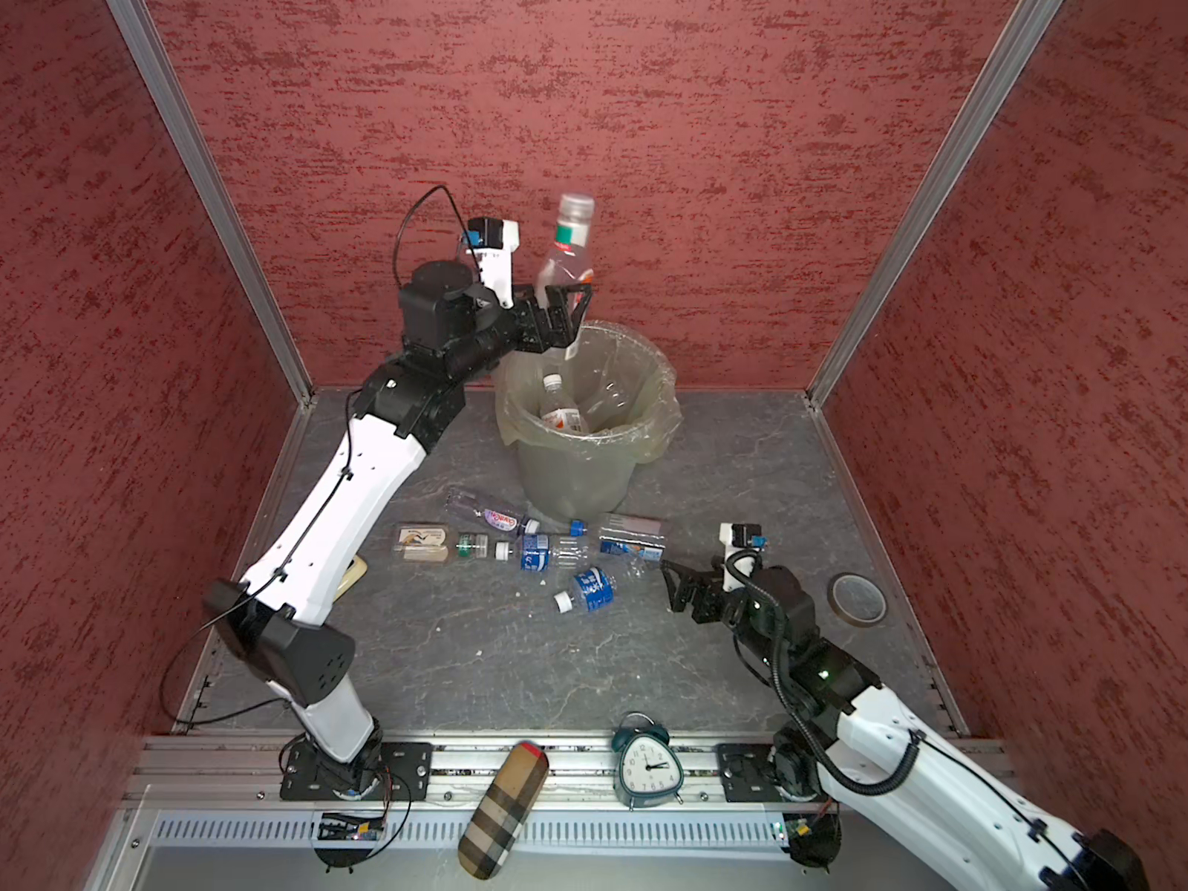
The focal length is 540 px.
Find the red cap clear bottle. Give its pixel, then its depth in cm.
(606, 397), 97.2 cm
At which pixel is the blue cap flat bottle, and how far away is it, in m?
(643, 536), 0.996 m
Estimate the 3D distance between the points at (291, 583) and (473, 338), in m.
0.286
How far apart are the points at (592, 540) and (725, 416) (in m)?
0.460
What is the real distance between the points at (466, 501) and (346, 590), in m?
0.261
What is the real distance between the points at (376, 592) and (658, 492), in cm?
56.2
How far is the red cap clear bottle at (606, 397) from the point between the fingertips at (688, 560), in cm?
31.9
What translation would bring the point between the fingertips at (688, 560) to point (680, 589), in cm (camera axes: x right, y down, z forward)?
-3.7, 1.9, -9.3
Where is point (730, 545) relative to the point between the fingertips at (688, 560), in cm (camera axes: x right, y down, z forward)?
2.8, -4.3, -10.0
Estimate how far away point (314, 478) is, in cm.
109.6
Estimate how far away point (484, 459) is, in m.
1.116
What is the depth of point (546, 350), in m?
0.600
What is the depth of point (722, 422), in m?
1.182
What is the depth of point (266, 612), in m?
0.494
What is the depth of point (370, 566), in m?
0.960
